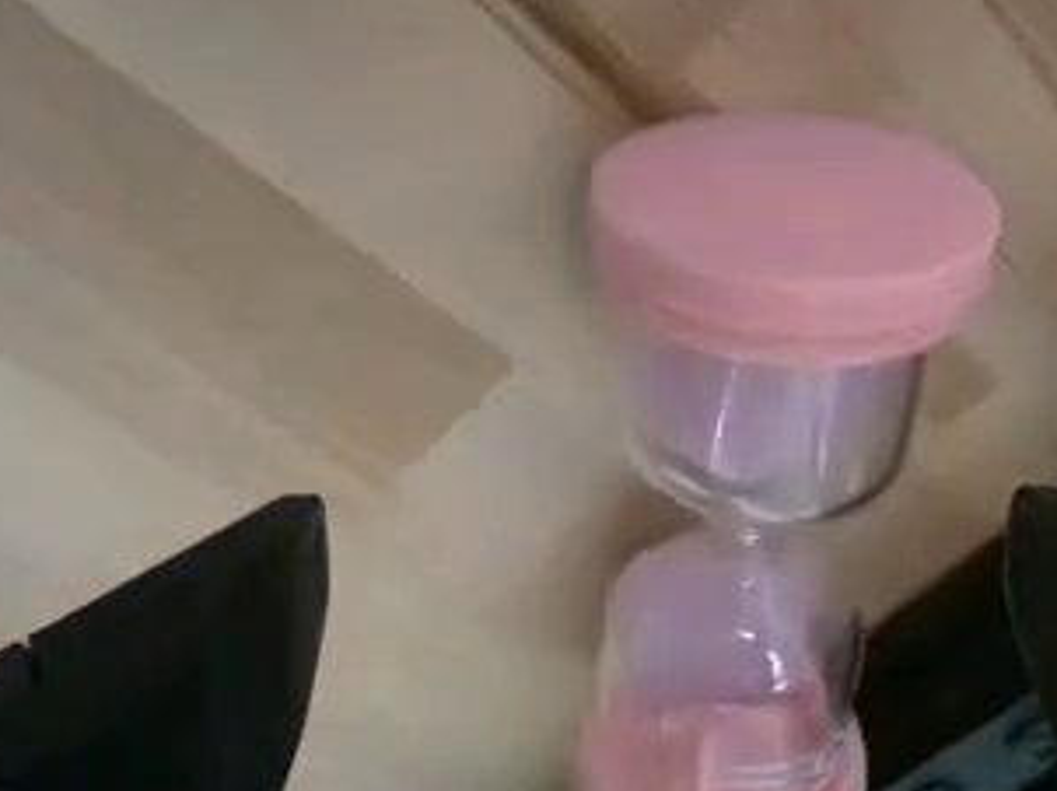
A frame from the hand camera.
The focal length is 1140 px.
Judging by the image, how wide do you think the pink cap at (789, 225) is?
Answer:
1.6 in
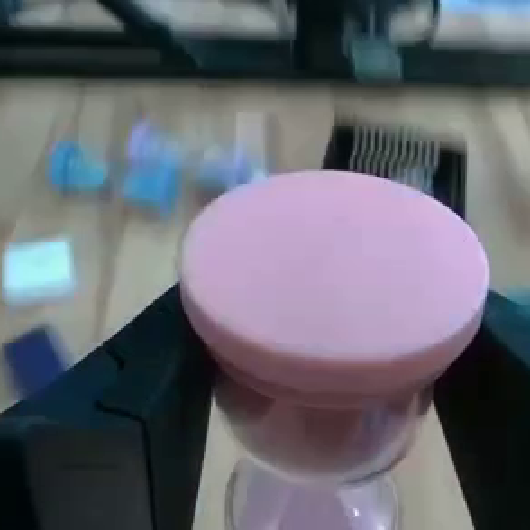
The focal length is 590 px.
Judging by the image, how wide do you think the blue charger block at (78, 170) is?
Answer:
1.8 in
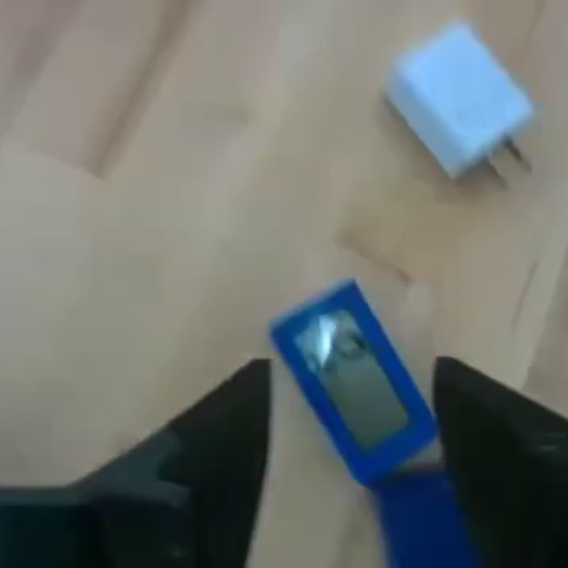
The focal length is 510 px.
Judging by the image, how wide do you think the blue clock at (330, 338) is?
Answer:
1.4 in
